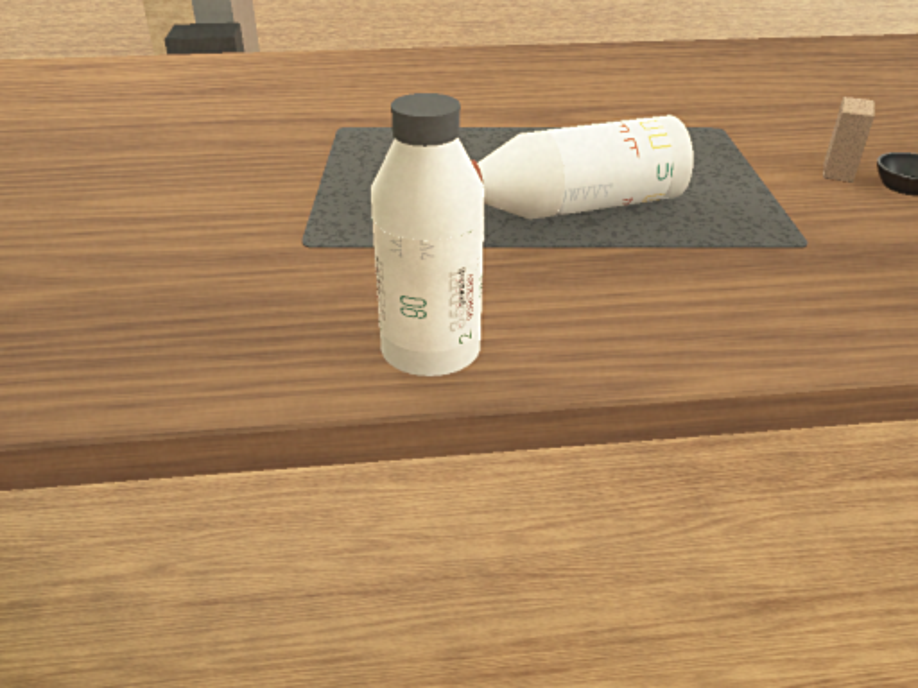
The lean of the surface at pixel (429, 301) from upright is 0 deg.
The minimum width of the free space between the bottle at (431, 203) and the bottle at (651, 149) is 0.094 metres.
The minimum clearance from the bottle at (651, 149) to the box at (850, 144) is 0.128 metres.
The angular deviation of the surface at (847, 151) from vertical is 0 deg.
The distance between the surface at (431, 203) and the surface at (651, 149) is 0.228 metres.
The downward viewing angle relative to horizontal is 36 deg.
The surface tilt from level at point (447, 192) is 63 deg.
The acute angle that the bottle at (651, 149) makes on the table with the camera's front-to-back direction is 72 deg.
